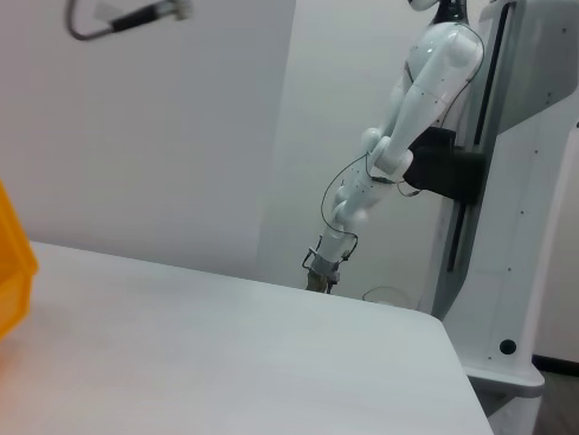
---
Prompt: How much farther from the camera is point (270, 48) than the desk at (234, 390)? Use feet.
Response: 1 foot

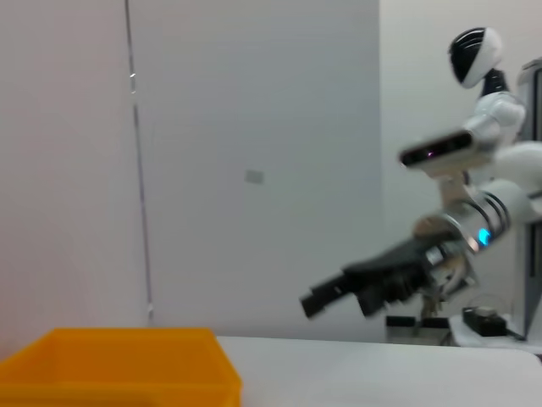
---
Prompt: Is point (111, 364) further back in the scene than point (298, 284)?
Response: no

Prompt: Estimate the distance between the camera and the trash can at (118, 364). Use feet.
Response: 2 feet

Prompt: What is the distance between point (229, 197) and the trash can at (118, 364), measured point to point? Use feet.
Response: 1 foot

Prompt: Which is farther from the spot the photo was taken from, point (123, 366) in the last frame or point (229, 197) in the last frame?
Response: point (229, 197) in the last frame

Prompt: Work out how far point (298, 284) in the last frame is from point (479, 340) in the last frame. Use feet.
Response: 5 feet

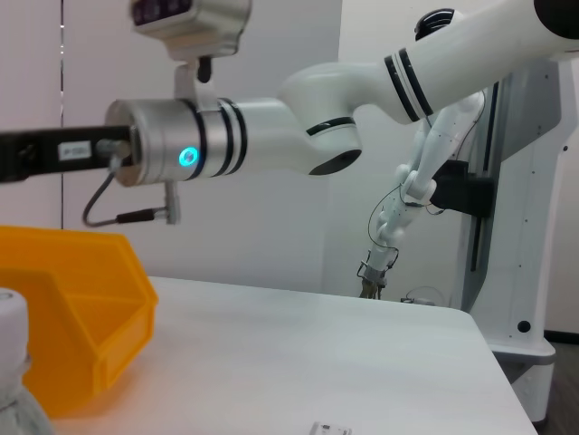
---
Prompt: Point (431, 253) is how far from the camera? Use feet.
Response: 8 feet

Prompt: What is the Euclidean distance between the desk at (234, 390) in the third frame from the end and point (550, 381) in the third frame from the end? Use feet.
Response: 8 feet

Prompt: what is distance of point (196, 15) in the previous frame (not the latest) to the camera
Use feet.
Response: 3 feet

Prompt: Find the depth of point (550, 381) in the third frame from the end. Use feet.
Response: 9 feet

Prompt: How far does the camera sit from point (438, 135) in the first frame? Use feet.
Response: 7 feet

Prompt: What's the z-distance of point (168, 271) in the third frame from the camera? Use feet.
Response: 3 feet

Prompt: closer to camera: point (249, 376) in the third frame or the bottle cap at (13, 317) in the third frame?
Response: the bottle cap at (13, 317) in the third frame

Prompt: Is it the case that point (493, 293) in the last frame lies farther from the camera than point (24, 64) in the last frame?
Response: yes

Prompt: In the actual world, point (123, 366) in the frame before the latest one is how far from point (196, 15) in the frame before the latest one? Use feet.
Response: 2 feet

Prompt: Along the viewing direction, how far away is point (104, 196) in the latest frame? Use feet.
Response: 3 feet

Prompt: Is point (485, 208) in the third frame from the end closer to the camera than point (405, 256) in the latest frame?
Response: yes

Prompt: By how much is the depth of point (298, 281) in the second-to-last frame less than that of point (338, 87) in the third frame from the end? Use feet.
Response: 5 feet

